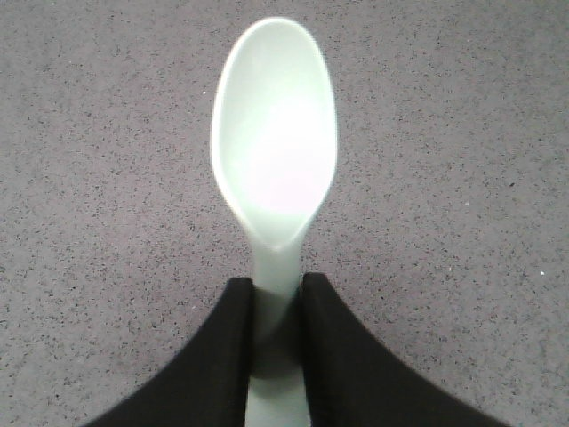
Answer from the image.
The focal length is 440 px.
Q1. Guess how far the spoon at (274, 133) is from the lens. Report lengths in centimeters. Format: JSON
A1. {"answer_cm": 11.6}

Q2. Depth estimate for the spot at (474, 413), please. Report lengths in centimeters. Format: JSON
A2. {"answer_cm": 6.1}

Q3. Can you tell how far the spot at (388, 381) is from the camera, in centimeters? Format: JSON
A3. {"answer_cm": 7.1}

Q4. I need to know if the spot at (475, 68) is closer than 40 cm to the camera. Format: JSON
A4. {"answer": false}

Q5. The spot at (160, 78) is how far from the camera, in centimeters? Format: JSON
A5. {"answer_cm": 49.5}

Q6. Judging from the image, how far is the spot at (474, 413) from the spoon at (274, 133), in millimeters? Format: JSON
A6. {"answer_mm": 77}

